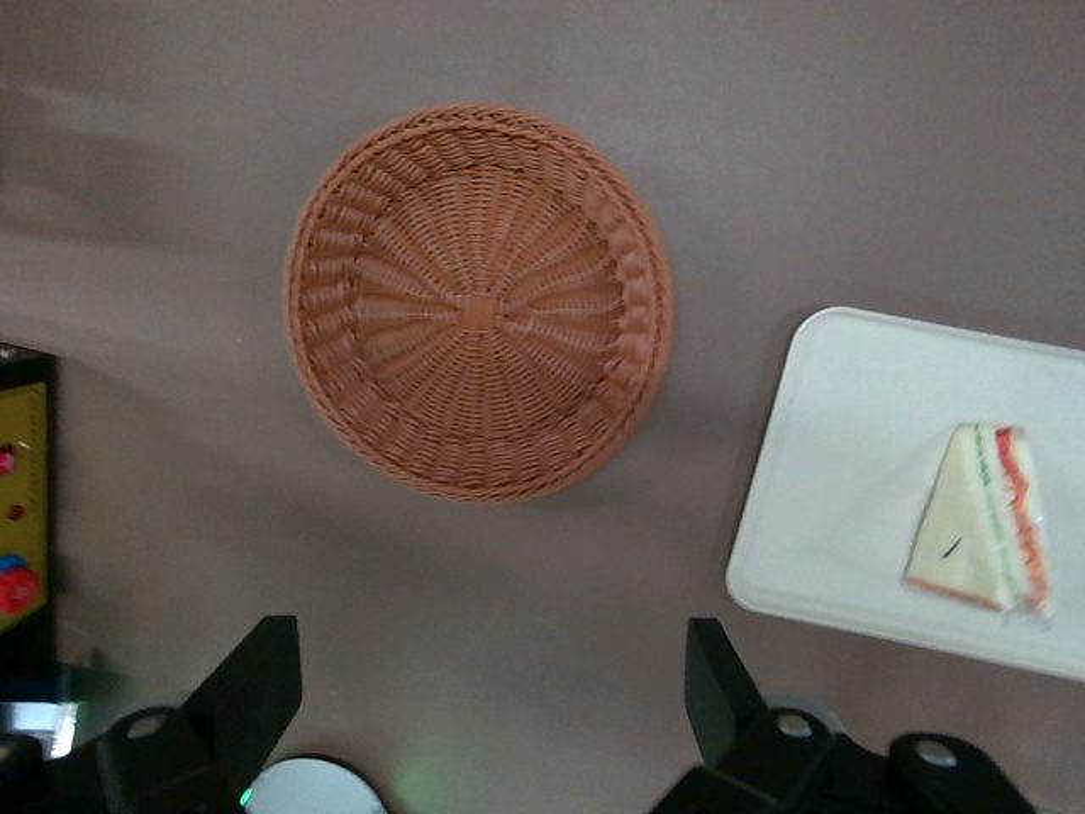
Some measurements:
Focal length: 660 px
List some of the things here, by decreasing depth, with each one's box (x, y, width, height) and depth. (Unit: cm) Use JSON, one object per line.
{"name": "yellow black control box", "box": [0, 343, 56, 337], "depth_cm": 56.5}
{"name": "white tray", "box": [727, 307, 358, 373], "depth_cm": 52.4}
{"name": "brown wicker basket", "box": [287, 105, 386, 399], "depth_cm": 52.2}

